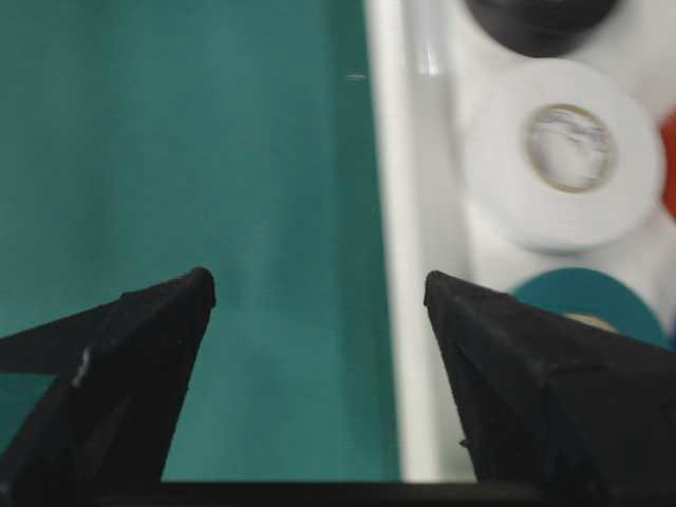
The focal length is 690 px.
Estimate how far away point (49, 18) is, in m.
0.271
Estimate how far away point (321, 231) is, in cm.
26.5
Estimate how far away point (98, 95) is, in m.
0.266
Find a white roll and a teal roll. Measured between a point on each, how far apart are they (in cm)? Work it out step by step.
White roll: pixel (564, 161), depth ≈ 27.1 cm
Teal roll: pixel (571, 290), depth ≈ 24.8 cm
Gap in the image plane ≈ 5.1 cm
Depth gap = 27.1 - 24.8 = 2.3 cm
Straight-line distance = √(gap in the image plane² + depth gap²) = √(5.1² + 2.3²) = 5.6 cm
